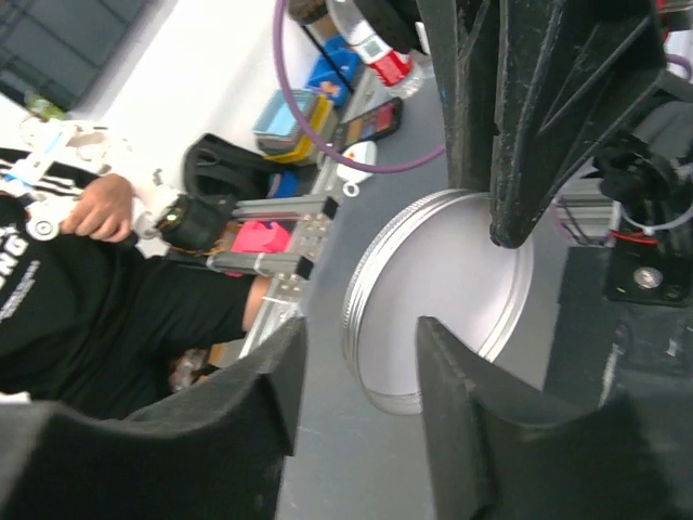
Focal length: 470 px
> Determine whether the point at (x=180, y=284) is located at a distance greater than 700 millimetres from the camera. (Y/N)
Y
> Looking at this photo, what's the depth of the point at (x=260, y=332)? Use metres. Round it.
approx. 0.74 metres
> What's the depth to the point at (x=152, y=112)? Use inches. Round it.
approx. 79 inches
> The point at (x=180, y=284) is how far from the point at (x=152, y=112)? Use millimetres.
approx. 1311 millimetres
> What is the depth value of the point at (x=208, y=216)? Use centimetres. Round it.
approx. 90 centimetres
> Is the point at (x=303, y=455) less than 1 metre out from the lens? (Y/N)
Y
